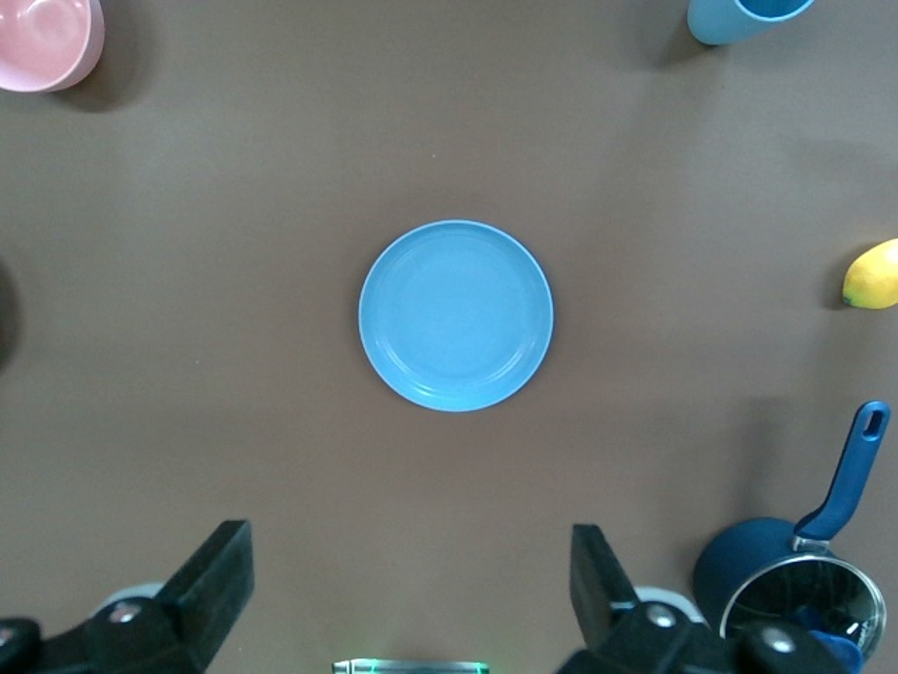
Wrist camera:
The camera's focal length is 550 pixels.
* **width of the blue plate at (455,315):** 8 inches
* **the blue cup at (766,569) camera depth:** 21 inches
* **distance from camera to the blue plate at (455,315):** 23 inches
